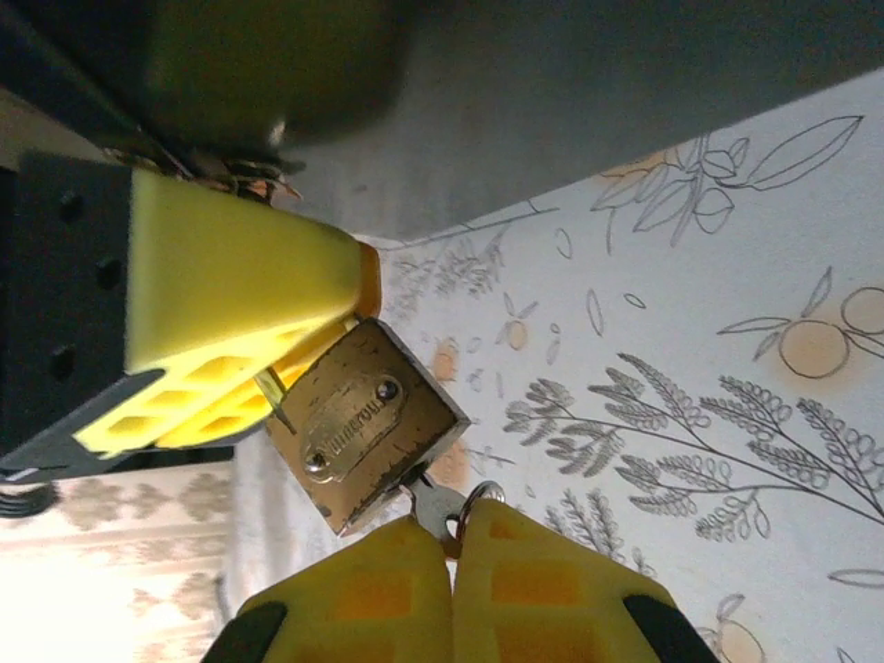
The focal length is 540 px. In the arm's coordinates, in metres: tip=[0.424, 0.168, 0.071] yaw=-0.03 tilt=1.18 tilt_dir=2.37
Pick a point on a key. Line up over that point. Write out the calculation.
Key: pixel (438, 507)
Spot straight below the gripper: (672, 515)
Gap right in the picture ≈ 0.005 m, ignoring height (the point only appears left of the landing spot because of the viewpoint)
Gap up in the picture ≈ 0.006 m
Picture right, in the arm's axes = (cos(yaw), sin(yaw)) = (cos(-0.03), sin(-0.03)) = (1.000, -0.030)
Picture up, in the arm's axes = (-sin(yaw), cos(yaw)) = (0.030, 1.000)
Move = gap right × picture right + gap up × picture up = 0.005 × (1.000, -0.030) + 0.006 × (0.030, 1.000) = (0.005, 0.006) m
New position = tip + move = (0.424, 0.168) + (0.005, 0.006) = (0.429, 0.174) m
Length of the move = √(0.005² + 0.006²) = 0.008 m
Lined up before the move (within 0.02 m)? 0.008 < 0.02, so yes
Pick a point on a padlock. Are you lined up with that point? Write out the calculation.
Padlock: pixel (361, 428)
Spot straight below the gripper: (672, 515)
Gap right in the picture ≈ -0.002 m
Gap up in the picture ≈ 0.019 m
Picture right, in the arm's axes = (cos(yaw), sin(yaw)) = (cos(-0.03), sin(-0.03)) = (1.000, -0.030)
Picture up, in the arm's axes = (-sin(yaw), cos(yaw)) = (0.030, 1.000)
Move = gap right × picture right + gap up × picture up = -0.002 × (1.000, -0.030) + 0.019 × (0.030, 1.000) = (-0.001, 0.019) m
New position = tip + move = (0.424, 0.168) + (-0.001, 0.019) = (0.423, 0.187) m
Length of the move = √((-0.001)² + 0.019²) = 0.019 m
Lined up (within 0.02 m)? 0.019 < 0.02, so yes
